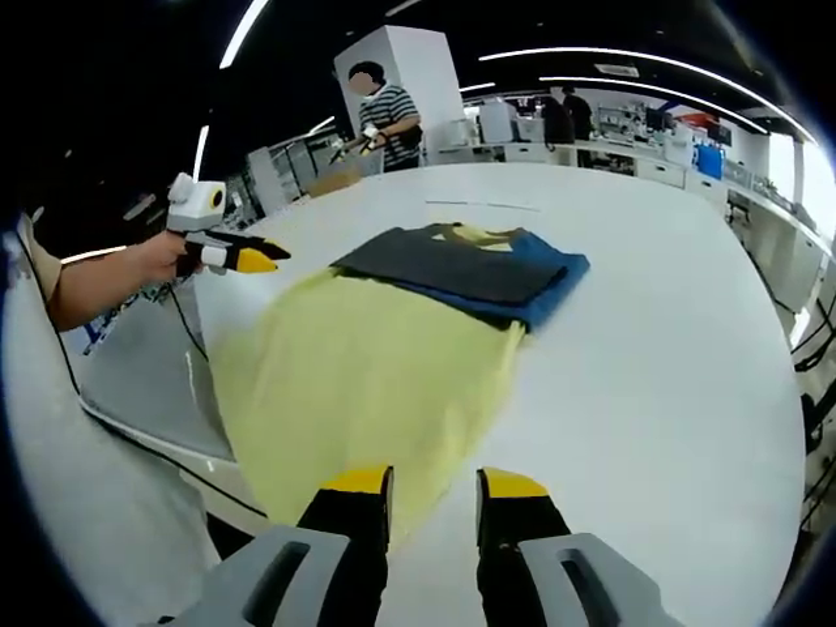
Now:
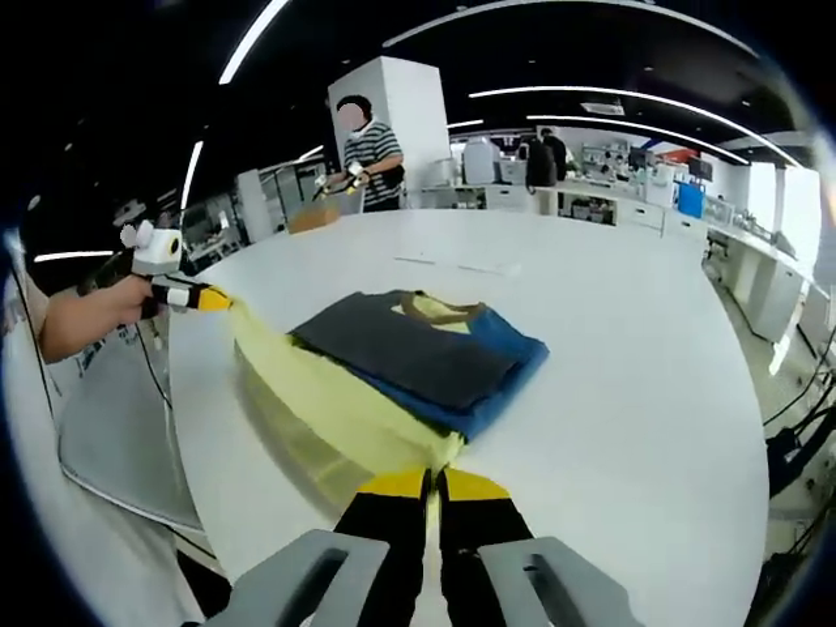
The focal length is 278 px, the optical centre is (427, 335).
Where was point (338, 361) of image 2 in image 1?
[386, 279]
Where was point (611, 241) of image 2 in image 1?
[636, 187]
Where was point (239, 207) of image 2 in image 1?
[252, 185]
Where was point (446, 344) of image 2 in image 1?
[491, 258]
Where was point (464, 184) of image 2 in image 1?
[482, 144]
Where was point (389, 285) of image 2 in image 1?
[427, 221]
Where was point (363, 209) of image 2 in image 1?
[384, 169]
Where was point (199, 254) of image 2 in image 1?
hidden
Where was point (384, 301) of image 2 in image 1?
[424, 232]
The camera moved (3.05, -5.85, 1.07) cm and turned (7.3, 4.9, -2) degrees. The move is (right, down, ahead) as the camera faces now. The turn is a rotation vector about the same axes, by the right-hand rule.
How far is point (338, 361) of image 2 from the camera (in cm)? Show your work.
In image 1: (386, 279)
Lens distortion: small
Without the rotation = (386, 279) rotated by (-7.3, -4.9, 2) degrees = (364, 313)
Parallax in y = 313 − 361 = -48 px
Pixels from centre = 313 − 335 = -22 px
Depth = (focal length × move down − pixels from centre × move ahead) ÷ parallax = (278 × (-5.85) − (-22) × 1.07) ÷ (-48) = (-1626.3 − (-23.54)) ÷ (-48) = -1602.76 ÷ (-48) = 33.4 cm
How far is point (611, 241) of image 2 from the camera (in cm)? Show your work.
In image 1: (636, 187)
Lens distortion: too large to triangulate
Depth by eye ≈ 60.7 cm
